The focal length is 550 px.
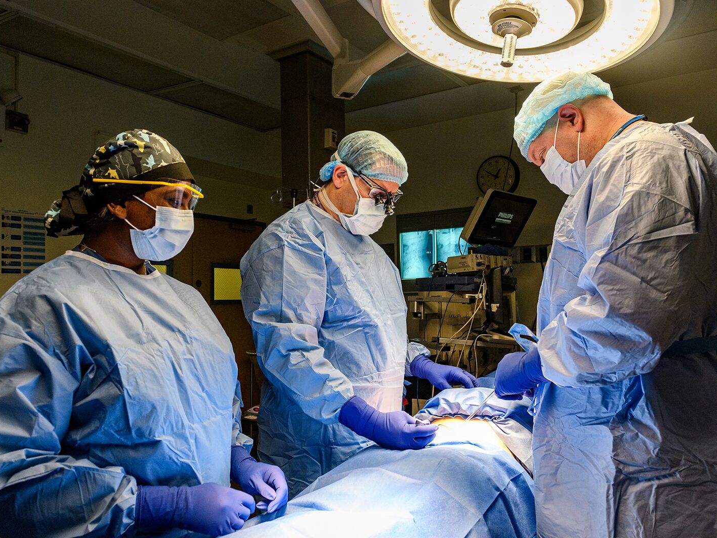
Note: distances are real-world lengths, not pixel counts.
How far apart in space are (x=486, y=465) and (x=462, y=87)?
354cm

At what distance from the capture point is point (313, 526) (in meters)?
1.08

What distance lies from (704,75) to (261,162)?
147 inches

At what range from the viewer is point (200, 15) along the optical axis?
10.9 ft

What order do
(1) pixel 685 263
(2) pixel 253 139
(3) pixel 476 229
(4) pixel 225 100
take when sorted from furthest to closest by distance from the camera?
(2) pixel 253 139 → (4) pixel 225 100 → (3) pixel 476 229 → (1) pixel 685 263

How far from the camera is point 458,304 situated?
11.3ft

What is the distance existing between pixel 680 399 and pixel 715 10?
3.10 m

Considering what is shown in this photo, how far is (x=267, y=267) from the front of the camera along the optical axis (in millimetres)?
1646

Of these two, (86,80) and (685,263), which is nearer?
(685,263)

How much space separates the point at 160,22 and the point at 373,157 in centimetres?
223

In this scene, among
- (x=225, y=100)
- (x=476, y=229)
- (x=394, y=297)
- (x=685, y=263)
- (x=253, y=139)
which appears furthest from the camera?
(x=253, y=139)

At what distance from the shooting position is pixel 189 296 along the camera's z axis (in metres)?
1.37

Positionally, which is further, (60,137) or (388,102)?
(388,102)

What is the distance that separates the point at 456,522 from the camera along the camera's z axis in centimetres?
119

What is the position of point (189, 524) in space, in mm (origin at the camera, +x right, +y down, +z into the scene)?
(-317, 478, 1024)

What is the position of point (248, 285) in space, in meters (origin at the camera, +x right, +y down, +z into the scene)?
(-0.34, 0.05, 1.68)

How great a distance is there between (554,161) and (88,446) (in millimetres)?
1245

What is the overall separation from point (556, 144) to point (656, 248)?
0.48 m

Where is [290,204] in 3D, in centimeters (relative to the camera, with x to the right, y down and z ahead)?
(-47, -45, 379)

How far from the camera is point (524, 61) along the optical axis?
49.8 inches

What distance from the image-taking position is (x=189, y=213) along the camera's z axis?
131 centimetres

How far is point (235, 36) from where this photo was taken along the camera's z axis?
11.9 ft

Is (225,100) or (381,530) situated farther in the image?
(225,100)
